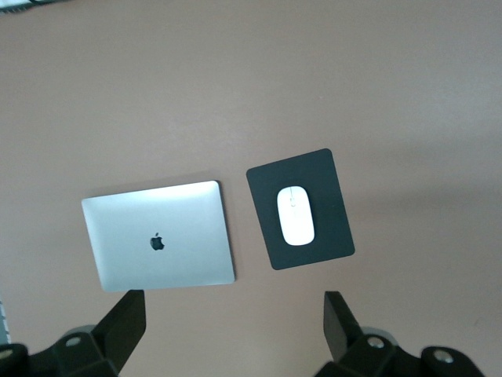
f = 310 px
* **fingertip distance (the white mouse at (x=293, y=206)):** 41.0 cm
